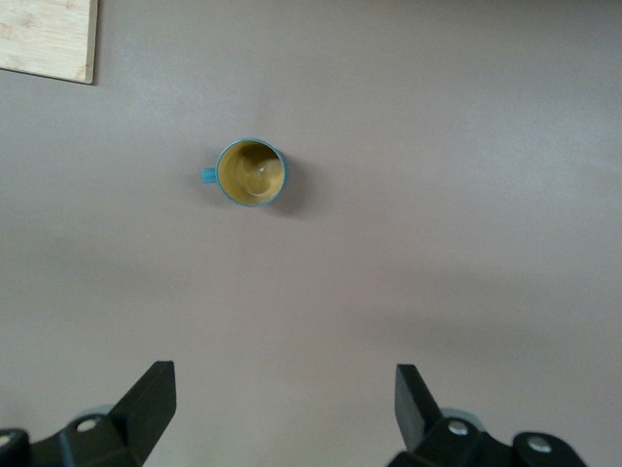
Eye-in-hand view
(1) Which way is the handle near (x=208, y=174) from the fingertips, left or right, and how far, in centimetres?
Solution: 12.6 to the left
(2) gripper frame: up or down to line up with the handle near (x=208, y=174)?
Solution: up
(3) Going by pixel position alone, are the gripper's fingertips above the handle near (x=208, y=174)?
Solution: no
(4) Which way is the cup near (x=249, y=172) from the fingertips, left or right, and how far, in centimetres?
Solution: 7.8 to the left
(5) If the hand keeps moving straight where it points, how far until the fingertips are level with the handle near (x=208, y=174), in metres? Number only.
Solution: 0.352
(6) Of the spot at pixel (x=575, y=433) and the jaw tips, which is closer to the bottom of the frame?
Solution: the spot at pixel (x=575, y=433)
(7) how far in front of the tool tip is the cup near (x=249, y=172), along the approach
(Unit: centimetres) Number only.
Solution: 39.2
